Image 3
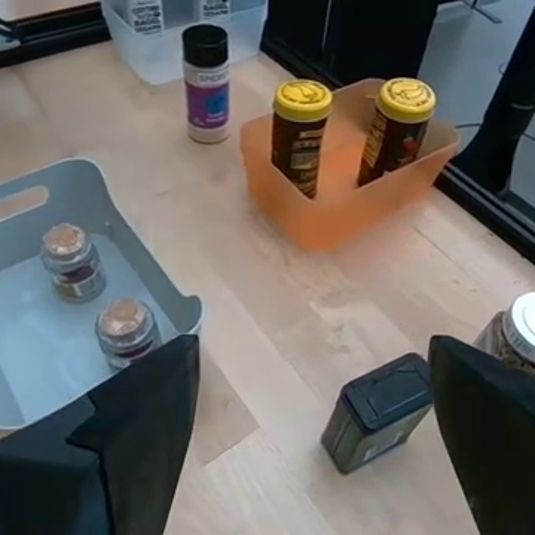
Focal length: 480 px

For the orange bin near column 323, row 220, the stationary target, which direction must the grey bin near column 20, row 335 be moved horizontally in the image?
Right
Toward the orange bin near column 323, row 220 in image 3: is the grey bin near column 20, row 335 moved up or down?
Up
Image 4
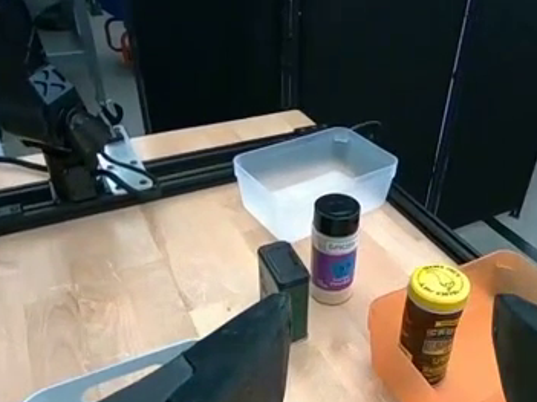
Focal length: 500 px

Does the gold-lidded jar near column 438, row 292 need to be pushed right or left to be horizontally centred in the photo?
Left
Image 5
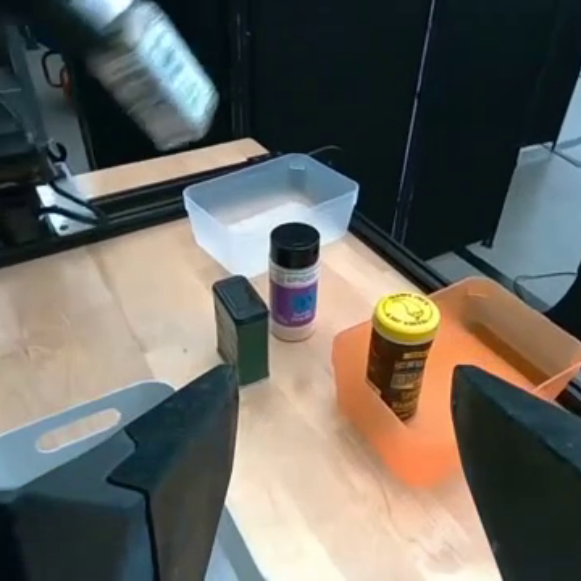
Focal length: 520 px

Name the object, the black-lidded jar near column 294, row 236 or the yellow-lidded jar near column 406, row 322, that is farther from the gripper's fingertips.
The black-lidded jar
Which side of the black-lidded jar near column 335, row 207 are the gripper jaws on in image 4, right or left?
Right
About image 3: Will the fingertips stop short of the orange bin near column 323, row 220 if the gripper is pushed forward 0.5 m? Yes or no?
No
